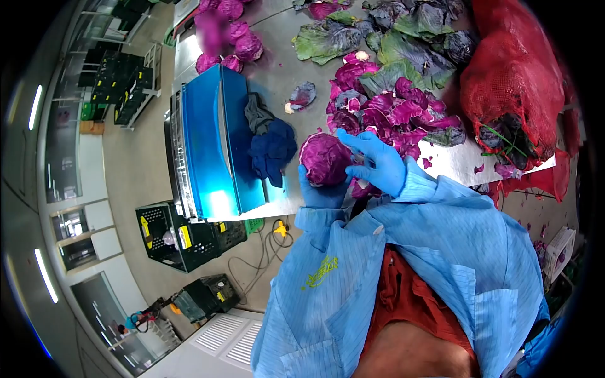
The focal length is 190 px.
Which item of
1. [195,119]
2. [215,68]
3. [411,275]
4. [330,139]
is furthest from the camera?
[195,119]

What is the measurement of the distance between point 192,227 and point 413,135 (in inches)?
41.01

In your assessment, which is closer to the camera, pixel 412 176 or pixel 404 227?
pixel 404 227

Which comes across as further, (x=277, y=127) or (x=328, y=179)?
(x=277, y=127)

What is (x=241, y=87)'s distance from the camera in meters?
0.598

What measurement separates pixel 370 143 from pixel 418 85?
33.4 centimetres

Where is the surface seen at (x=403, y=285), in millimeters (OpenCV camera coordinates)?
(115, 102, 165)

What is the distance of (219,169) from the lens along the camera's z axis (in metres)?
0.522

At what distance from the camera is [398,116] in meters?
0.429

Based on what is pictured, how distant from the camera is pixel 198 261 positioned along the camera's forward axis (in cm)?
89.6

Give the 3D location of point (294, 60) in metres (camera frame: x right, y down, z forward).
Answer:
(-0.005, -0.443, 0.556)

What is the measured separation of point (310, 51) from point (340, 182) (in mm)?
457

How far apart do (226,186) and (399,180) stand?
0.436 m

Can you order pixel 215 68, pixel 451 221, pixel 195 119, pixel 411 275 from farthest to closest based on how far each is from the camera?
pixel 195 119, pixel 215 68, pixel 451 221, pixel 411 275

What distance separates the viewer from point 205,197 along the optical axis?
0.562 m

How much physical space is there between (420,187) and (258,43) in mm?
638

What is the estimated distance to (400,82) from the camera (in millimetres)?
416

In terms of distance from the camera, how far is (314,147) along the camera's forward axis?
37.6 cm

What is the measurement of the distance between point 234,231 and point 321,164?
100.1cm

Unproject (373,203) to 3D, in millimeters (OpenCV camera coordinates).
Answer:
(172, 30, 403)

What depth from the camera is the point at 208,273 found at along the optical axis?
1909 millimetres

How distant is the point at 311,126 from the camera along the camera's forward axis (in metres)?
0.583

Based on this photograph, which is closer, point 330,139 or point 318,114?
point 330,139
